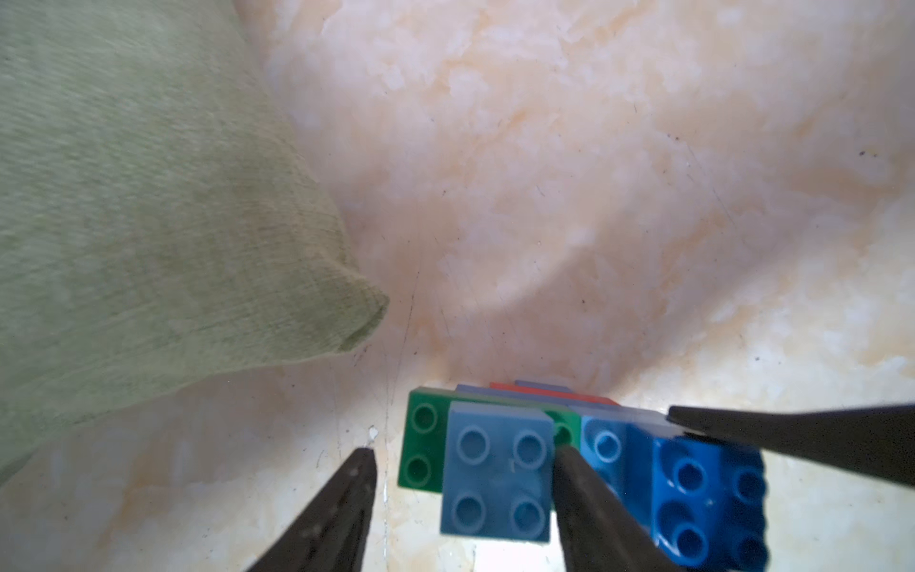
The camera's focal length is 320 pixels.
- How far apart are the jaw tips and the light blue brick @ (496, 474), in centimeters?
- 1.1 centimeters
